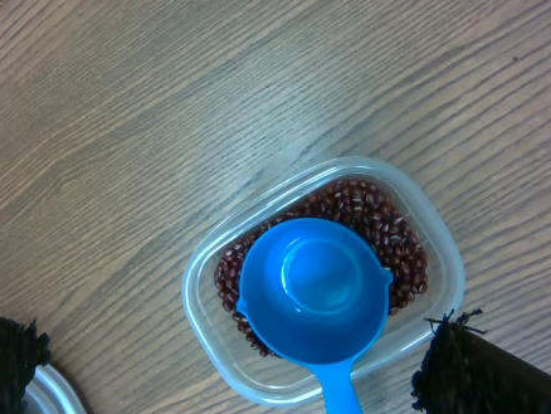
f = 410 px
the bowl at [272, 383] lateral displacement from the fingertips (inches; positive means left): -0.9
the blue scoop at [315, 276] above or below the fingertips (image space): above
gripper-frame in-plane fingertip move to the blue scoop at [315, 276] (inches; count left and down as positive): -2.1, +3.6
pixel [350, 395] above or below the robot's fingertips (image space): below
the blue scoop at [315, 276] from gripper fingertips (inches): 7.3
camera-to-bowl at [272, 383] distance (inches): 10.1
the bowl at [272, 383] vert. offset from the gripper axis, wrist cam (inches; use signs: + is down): +5.7
